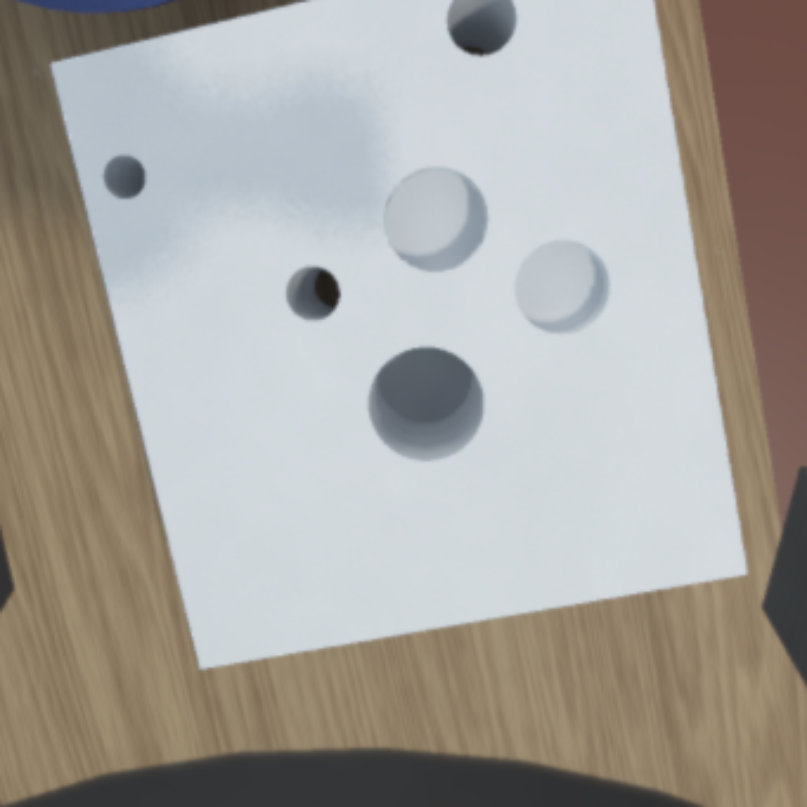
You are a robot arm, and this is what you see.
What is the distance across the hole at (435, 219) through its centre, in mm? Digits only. 24
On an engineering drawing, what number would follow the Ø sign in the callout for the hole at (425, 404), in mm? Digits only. 28
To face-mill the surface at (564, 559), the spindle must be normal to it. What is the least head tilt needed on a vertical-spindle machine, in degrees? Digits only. 0
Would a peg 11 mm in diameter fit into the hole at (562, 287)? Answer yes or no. Yes.
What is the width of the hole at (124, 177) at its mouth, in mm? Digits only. 10
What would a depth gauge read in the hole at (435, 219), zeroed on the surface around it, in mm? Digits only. 10
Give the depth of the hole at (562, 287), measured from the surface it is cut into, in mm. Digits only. 7
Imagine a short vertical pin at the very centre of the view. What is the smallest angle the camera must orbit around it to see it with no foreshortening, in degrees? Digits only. 80
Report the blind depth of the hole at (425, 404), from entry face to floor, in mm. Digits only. 47
